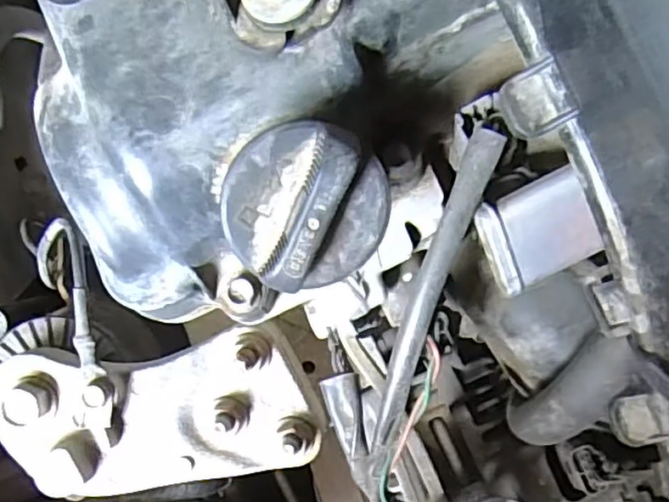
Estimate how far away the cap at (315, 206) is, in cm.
17.9
